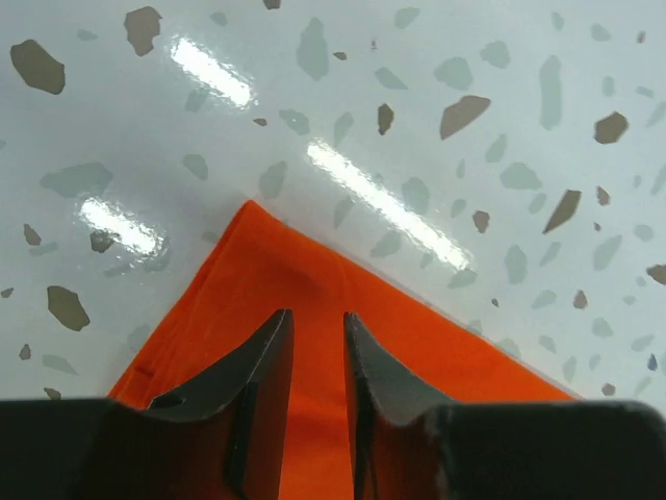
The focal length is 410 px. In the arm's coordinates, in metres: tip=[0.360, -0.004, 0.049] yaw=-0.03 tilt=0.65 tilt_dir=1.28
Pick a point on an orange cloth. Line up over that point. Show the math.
Orange cloth: at (264, 268)
Where the gripper would land: (305, 292)
Gap right in the picture: about -0.018 m
Gap up in the picture: about 0.011 m
Picture right, in the arm's axes = (cos(yaw), sin(yaw)) = (cos(-0.03), sin(-0.03)) = (1.000, -0.030)
Picture up, in the arm's axes = (-sin(yaw), cos(yaw)) = (0.030, 1.000)
Move = gap right * picture right + gap up * picture up = -0.018 * (1.000, -0.030) + 0.011 * (0.030, 1.000) = (-0.018, 0.012) m
New position = tip + move = (0.360, -0.004) + (-0.018, 0.012) = (0.342, 0.008) m
Length of the move = sqrt((-0.018)^2 + 0.012^2) = 0.022 m
Lined up already (within 0.02 m)? 0.022 >= 0.02, so no
